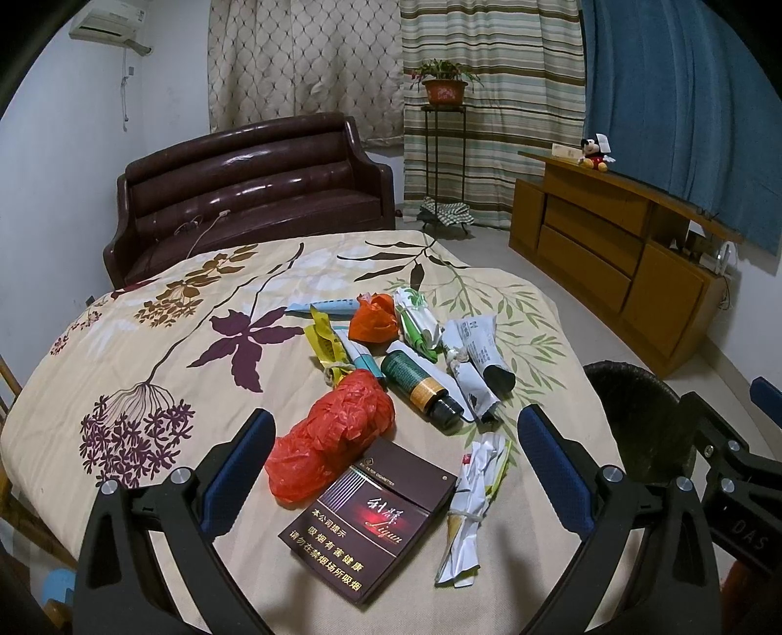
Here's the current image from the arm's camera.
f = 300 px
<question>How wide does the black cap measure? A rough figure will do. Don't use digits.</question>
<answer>Two centimetres</answer>
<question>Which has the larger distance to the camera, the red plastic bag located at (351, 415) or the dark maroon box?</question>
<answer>The red plastic bag</answer>
